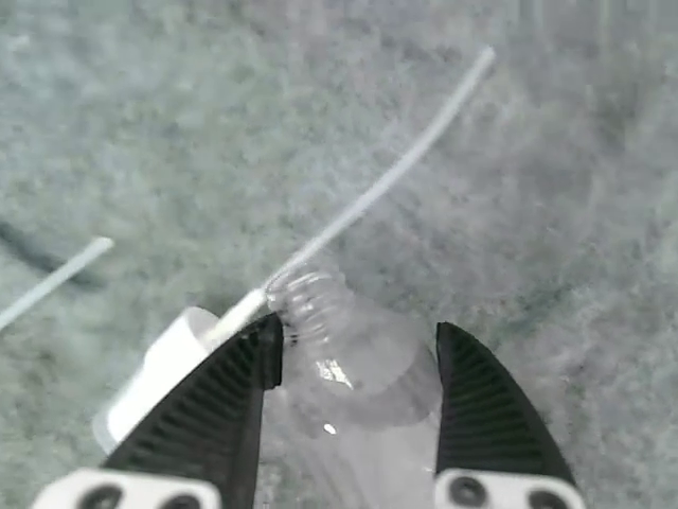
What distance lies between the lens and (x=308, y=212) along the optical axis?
14.0cm

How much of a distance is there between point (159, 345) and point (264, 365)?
0.110 feet

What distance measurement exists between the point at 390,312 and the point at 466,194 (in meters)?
0.042

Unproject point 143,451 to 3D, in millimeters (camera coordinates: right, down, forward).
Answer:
(-36, 34, 83)

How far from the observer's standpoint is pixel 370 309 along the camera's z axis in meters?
0.140

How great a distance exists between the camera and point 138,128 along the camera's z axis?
0.132 meters

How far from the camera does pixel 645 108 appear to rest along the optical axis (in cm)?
14.5

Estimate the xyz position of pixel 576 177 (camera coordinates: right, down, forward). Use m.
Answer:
(0.070, -0.024, 0.146)

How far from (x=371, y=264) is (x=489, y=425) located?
0.208 feet

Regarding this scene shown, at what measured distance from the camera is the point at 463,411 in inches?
3.86

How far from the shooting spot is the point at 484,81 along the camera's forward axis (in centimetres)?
13.8

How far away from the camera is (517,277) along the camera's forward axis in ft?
0.491

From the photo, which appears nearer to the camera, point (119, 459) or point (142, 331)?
point (119, 459)

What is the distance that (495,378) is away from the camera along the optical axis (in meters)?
0.107

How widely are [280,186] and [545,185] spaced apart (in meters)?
0.080

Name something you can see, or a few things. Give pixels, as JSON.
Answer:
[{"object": "clear bottle", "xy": [360, 398]}]

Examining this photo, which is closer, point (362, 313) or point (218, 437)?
point (218, 437)
